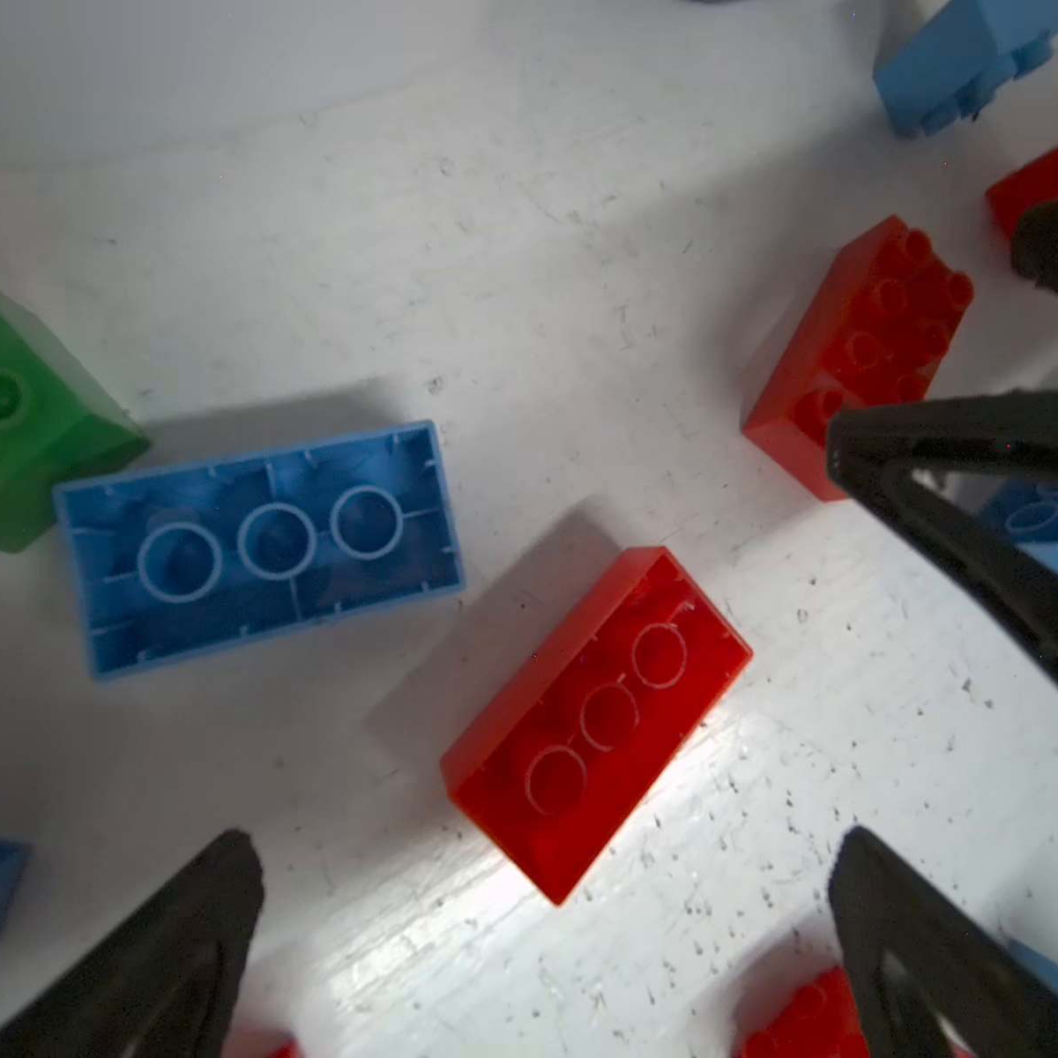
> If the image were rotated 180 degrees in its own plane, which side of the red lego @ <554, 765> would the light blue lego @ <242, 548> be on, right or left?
Right
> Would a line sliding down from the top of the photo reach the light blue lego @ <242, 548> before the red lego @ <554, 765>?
Yes
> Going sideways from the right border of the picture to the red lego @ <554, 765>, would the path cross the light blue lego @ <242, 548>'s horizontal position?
No
